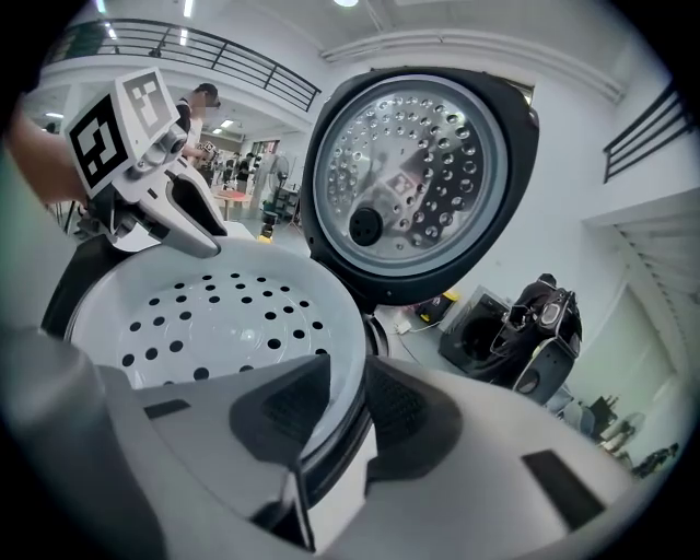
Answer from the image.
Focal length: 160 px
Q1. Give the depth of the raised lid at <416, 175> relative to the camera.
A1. Approx. 14.2 cm

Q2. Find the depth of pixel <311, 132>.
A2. Approx. 332.0 cm

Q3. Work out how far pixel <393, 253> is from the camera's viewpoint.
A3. Approx. 17.0 cm

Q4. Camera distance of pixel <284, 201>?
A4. Approx. 376.8 cm

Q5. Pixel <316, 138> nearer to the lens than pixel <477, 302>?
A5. Yes

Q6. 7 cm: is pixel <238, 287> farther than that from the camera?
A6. Yes

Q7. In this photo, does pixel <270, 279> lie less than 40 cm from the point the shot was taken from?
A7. Yes

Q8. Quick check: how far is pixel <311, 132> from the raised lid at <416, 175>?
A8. Approx. 487.0 cm

